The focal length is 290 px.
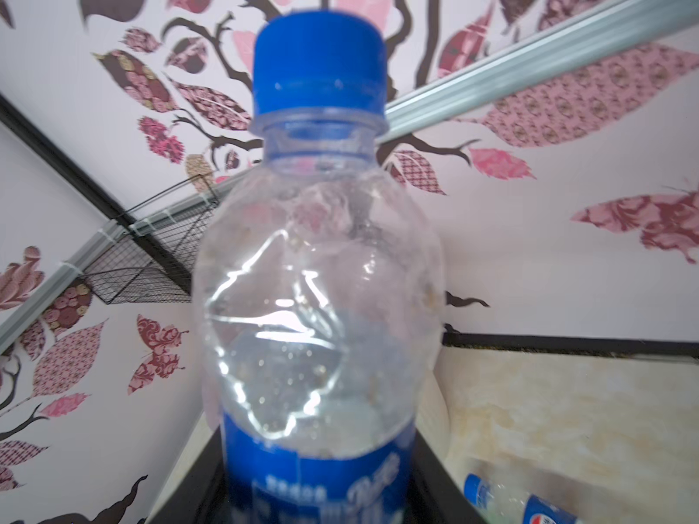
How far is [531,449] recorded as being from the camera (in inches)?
17.36

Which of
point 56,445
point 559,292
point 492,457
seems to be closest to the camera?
point 492,457

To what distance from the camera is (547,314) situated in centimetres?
51.9

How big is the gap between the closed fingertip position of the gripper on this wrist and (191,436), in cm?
81.0

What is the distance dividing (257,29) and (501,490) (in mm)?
612

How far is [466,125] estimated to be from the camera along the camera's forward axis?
0.349 metres

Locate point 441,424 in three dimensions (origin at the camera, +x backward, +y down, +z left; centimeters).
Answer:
(-44.9, 21.6, -12.6)

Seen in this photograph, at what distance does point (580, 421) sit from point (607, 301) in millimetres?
161

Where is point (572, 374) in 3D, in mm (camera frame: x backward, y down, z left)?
(-478, 151, -319)

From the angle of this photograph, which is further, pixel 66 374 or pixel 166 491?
pixel 166 491

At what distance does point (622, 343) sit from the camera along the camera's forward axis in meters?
0.491

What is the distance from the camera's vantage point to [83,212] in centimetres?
59.6

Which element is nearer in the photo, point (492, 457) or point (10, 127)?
point (492, 457)

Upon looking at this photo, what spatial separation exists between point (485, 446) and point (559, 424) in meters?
0.100

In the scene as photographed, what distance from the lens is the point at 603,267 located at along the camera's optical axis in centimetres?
44.1

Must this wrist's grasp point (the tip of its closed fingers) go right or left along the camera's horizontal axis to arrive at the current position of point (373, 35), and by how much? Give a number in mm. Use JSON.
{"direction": "right", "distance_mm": 18}

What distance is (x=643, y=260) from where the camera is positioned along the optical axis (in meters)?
0.421

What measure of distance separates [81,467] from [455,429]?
0.752 meters

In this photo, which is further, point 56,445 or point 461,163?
point 56,445

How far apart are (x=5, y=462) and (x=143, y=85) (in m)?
0.683

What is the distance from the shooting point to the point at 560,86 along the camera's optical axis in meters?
0.304

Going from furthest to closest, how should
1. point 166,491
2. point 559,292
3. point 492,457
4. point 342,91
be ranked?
point 166,491
point 559,292
point 492,457
point 342,91

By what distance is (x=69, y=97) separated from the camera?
0.444m

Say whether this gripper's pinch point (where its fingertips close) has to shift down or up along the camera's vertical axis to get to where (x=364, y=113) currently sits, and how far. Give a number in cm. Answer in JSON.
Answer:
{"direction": "up", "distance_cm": 7.7}

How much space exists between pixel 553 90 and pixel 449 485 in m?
0.360

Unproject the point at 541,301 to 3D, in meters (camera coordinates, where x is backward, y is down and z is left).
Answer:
(-0.509, 0.056, -0.299)

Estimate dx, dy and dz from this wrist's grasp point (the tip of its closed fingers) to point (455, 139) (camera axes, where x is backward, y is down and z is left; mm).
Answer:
(-269, -184, -137)
